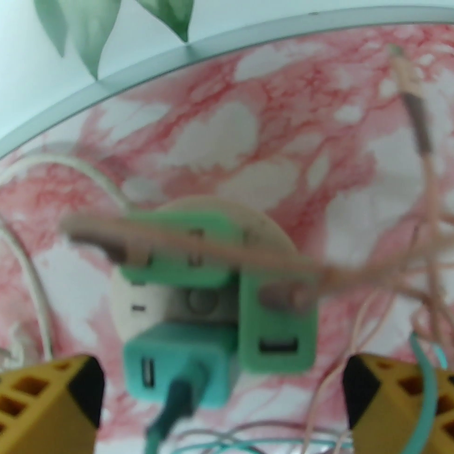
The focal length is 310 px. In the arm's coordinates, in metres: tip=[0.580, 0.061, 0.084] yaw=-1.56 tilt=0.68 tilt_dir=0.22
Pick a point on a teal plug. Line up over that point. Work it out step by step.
Teal plug: at (170, 351)
Where the gripper would land: (233, 375)
Offset right in the picture ≈ -0.021 m
Offset up in the picture ≈ 0.008 m
Picture right, in the arm's axes = (cos(yaw), sin(yaw)) = (cos(-1.56), sin(-1.56)) = (0.011, -1.000)
Picture up, in the arm's axes = (-sin(yaw), cos(yaw)) = (1.000, 0.011)
Move = offset right × picture right + offset up × picture up = -0.021 × (0.011, -1.000) + 0.008 × (1.000, 0.011) = (0.008, 0.021) m
Target = tip + move = (0.580, 0.061) + (0.008, 0.021) = (0.588, 0.082) m
Length of the move = √(0.008² + 0.021²) = 0.022 m
Lined up before the move (within 0.02 m)? 0.022 ≥ 0.02, so no
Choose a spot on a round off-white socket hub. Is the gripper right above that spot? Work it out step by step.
Round off-white socket hub: at (147, 304)
Where the gripper would land: (233, 375)
Offset right in the picture ≈ -0.049 m
Offset up in the picture ≈ 0.021 m
Picture right, in the arm's axes = (cos(yaw), sin(yaw)) = (cos(-1.56), sin(-1.56)) = (0.011, -1.000)
Picture up, in the arm's axes = (-sin(yaw), cos(yaw)) = (1.000, 0.011)
Move = offset right × picture right + offset up × picture up = -0.049 × (0.011, -1.000) + 0.021 × (1.000, 0.011) = (0.020, 0.049) m
Target = tip + move = (0.580, 0.061) + (0.020, 0.049) = (0.600, 0.110) m
Length of the move = √(0.020² + 0.049²) = 0.053 m
Lined up (within 0.02 m)? 0.053 ≥ 0.02, so no
